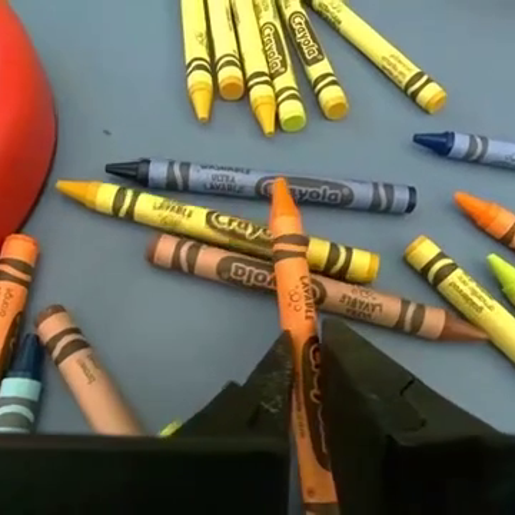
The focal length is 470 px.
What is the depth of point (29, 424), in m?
0.100
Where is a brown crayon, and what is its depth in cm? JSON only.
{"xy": [112, 419], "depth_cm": 10.1}
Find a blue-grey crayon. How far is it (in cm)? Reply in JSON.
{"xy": [162, 173], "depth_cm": 13.5}
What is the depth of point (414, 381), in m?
0.074
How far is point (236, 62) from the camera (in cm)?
15.8
